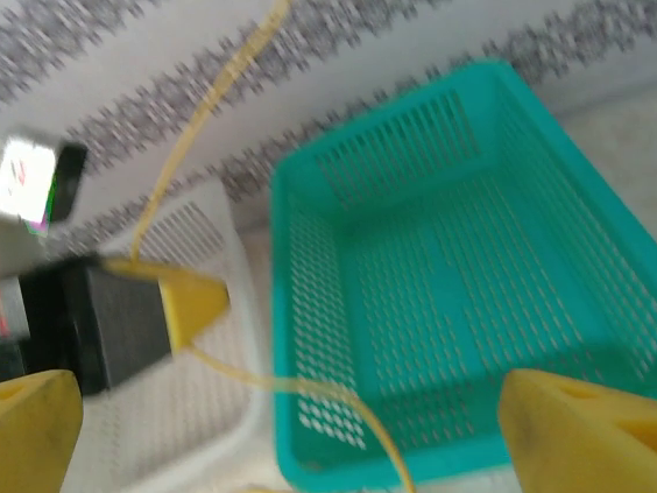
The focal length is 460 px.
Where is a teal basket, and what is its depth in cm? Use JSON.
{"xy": [454, 248], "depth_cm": 45.3}
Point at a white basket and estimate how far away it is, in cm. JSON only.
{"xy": [183, 421], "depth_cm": 49.2}
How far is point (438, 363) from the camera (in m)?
0.39
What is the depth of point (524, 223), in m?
0.43
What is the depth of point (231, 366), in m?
0.50
